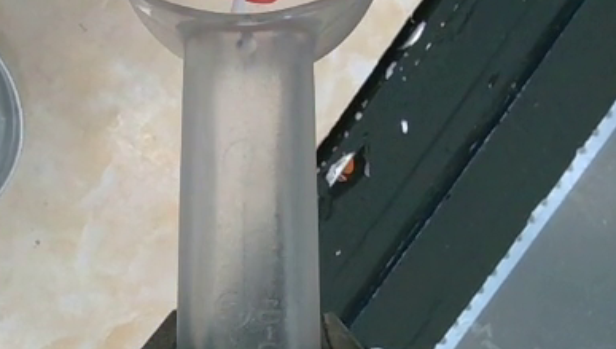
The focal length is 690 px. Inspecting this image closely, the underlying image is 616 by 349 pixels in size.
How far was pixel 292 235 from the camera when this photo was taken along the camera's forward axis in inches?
4.70

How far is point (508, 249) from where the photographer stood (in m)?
0.358

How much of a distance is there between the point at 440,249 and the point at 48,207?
18.5 cm

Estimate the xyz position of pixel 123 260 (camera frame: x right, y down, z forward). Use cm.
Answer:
(-7.7, 3.6, 27.8)

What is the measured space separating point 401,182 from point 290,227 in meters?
0.211

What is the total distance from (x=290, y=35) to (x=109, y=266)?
178 millimetres

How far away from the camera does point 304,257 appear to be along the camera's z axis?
0.120 m

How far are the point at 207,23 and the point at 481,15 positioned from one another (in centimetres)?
22.0

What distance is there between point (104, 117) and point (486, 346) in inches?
9.24

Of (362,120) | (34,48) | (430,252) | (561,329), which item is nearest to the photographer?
(34,48)

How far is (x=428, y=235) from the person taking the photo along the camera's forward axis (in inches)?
13.20

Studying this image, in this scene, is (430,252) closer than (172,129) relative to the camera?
No

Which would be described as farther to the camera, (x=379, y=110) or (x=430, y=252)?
(x=430, y=252)

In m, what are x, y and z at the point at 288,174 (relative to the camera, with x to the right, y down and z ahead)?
(-0.004, 0.000, 0.122)

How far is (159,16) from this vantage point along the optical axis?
13.2 centimetres

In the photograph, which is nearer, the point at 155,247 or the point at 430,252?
the point at 155,247

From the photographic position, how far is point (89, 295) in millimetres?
276

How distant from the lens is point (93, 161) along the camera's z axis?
10.38 inches

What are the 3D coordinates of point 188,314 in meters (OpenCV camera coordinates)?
(-0.021, 0.024, 0.116)

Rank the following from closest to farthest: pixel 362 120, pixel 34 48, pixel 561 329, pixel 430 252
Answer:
pixel 34 48, pixel 362 120, pixel 430 252, pixel 561 329

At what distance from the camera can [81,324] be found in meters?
0.277

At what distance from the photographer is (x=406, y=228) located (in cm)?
33.2
